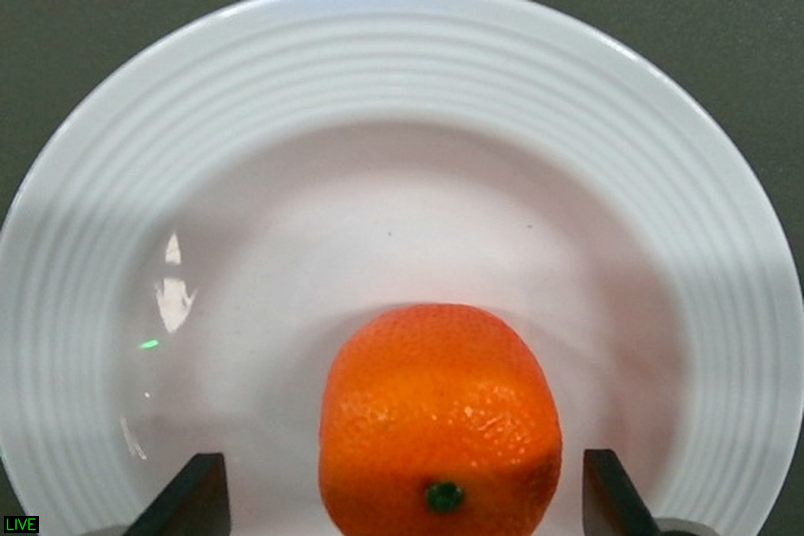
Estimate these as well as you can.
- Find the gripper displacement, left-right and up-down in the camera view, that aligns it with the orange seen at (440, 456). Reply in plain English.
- 0.9 centimetres to the right and 2.2 centimetres up should do it.
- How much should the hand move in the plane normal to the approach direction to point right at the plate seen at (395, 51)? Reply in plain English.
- Move the gripper 0.2 centimetres to the left and 11.3 centimetres up.
